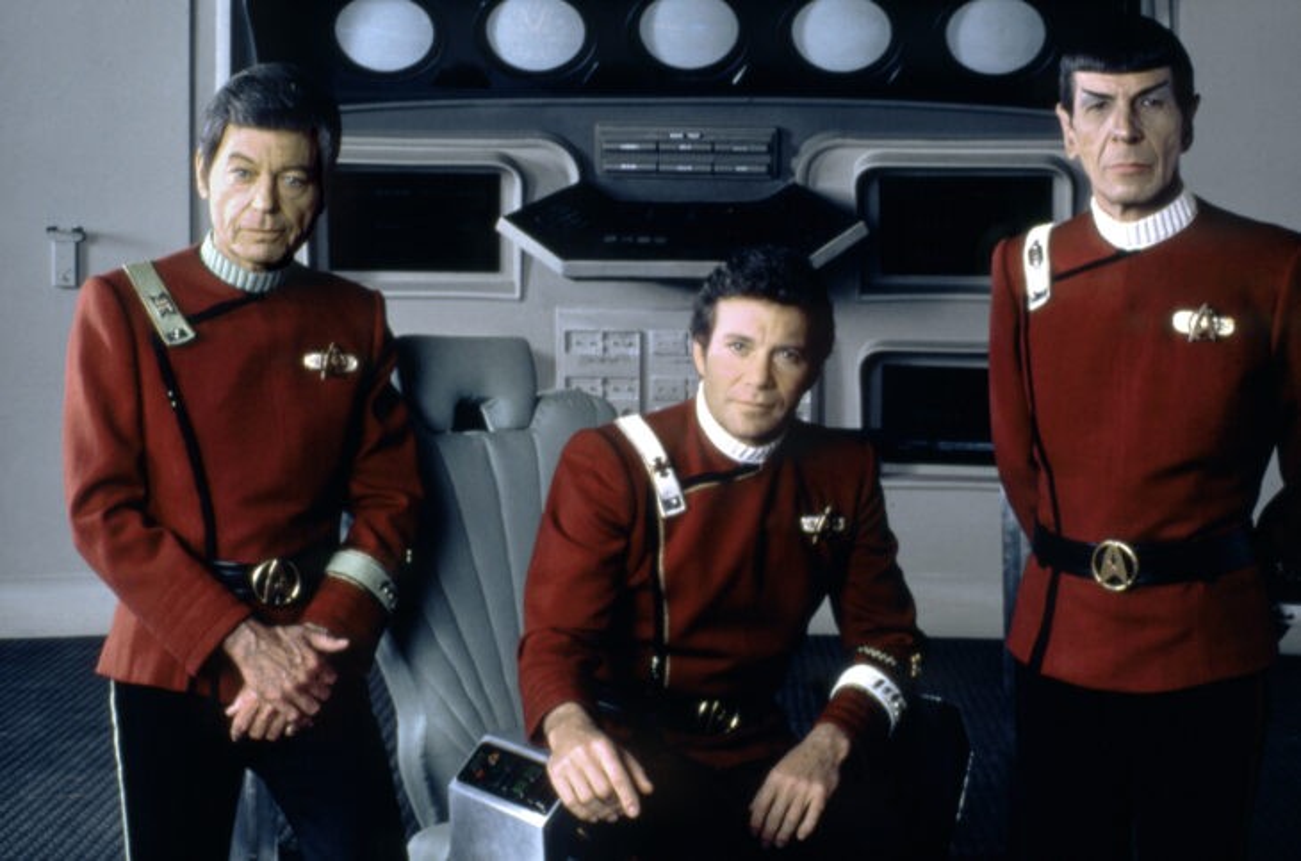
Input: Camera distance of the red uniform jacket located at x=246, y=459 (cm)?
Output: Around 270 centimetres.
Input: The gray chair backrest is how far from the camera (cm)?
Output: Approximately 296 centimetres.
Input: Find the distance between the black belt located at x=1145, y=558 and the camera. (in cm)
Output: Somewhere near 270 centimetres.
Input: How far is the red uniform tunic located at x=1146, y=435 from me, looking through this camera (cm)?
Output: It's about 270 centimetres away.
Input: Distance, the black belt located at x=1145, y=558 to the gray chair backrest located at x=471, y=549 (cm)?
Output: Best guess: 93 centimetres.
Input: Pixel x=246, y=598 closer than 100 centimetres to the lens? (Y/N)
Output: N.
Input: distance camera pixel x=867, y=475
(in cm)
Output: The camera is 293 centimetres from pixel x=867, y=475.
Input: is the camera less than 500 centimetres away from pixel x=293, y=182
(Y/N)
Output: Y.
